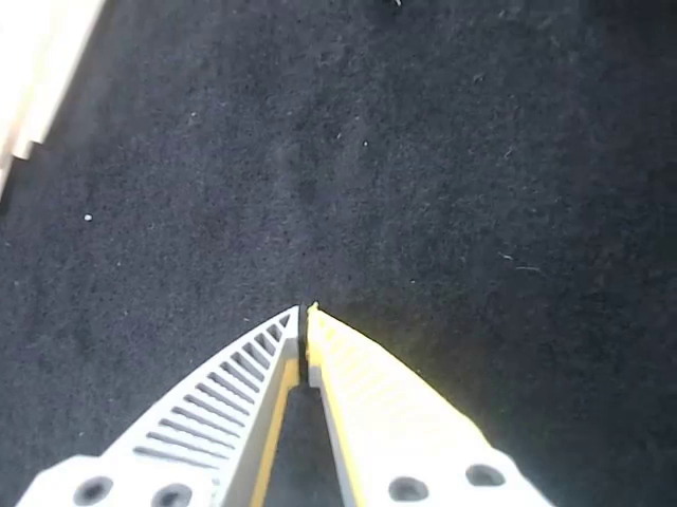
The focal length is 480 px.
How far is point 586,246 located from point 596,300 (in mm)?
15

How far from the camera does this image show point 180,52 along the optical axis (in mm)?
152

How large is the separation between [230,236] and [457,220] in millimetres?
67

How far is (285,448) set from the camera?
0.137m

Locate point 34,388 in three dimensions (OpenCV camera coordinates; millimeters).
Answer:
(-91, 44, 151)

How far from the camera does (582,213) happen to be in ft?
0.434

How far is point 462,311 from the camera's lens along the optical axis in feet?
0.440

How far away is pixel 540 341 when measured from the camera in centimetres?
13.1

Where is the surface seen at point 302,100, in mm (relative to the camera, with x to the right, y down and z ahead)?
(-8, -44, 145)

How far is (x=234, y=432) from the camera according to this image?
0.284ft

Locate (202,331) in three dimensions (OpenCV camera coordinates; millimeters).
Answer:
(-37, 25, 144)

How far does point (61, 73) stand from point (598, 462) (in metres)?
0.195

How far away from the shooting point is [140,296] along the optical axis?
0.148 meters

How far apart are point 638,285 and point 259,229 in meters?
0.106

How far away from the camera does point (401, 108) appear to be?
0.141 m

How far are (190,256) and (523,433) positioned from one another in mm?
107

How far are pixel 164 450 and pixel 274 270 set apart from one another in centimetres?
6.8

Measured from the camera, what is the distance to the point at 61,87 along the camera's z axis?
15.5cm
